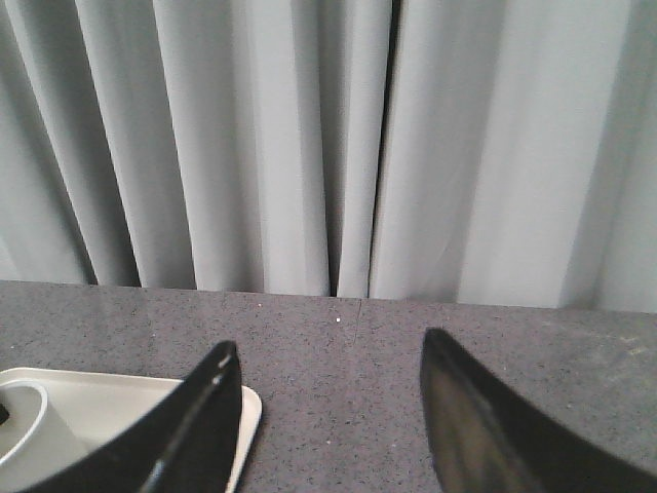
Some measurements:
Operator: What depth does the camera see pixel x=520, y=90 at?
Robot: About 21.6 inches.
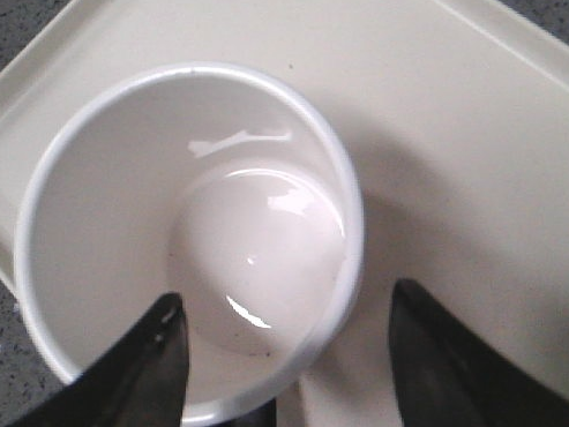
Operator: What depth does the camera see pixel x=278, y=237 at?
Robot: About 9.2 inches.
